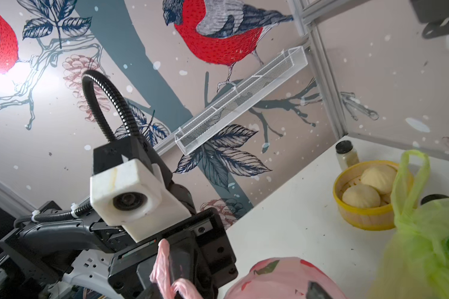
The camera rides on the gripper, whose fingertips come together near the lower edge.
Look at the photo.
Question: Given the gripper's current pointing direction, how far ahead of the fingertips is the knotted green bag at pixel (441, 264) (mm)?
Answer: 100

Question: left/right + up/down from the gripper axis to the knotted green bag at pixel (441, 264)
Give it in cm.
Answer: right: 23.2, down: 9.3

